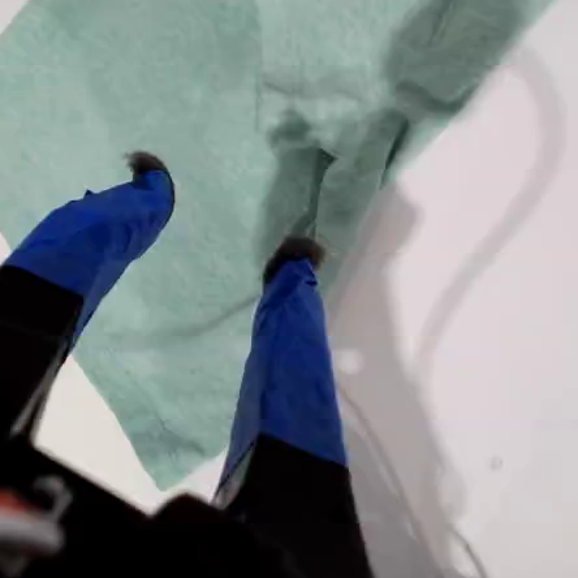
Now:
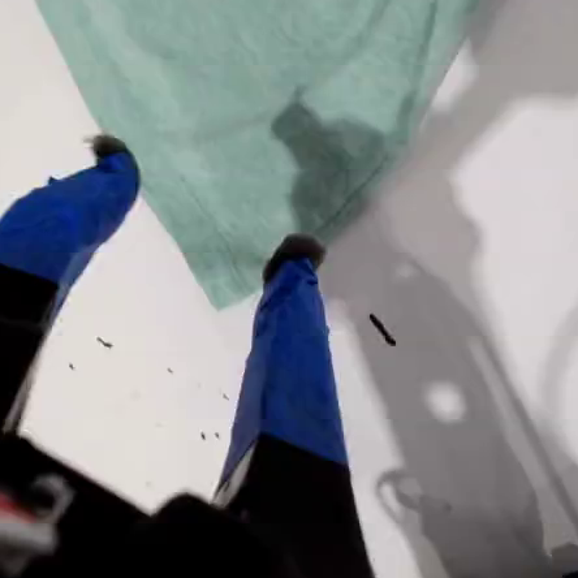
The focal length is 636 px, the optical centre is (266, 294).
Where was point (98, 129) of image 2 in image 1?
hidden
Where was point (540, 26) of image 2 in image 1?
[378, 238]
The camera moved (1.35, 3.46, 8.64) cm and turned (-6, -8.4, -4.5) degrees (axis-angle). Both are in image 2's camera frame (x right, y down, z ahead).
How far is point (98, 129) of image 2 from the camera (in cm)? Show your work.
Match in image 1: hidden, so can't triangulate
Depth by eye ≈ 32.7 cm
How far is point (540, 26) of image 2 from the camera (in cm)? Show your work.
Match in image 1: (378, 238)
Lens distortion: small
Corrected for the turn = (378, 238) rotated by (6, 8.4, 4.5) degrees = (487, 180)
Disparity in y = 180 - 26 = 154 px
Pixels from centre = 180 - 294 = -114 px
Depth = (focal length · move down - pixels from centre · move ahead) / disparity = (636 · 3.46 - (-114) · 8.64) / 154 = (2200.56 - (-984.96)) / 154 = 3185.52 / 154 = 20.7 cm
